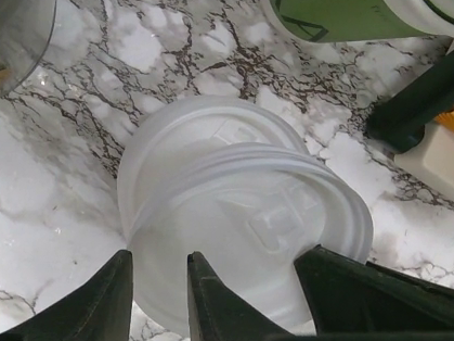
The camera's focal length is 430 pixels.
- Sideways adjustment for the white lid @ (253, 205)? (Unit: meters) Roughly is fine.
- About 0.04m right.
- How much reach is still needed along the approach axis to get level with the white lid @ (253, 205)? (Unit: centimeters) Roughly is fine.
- 2cm from the fingertips.
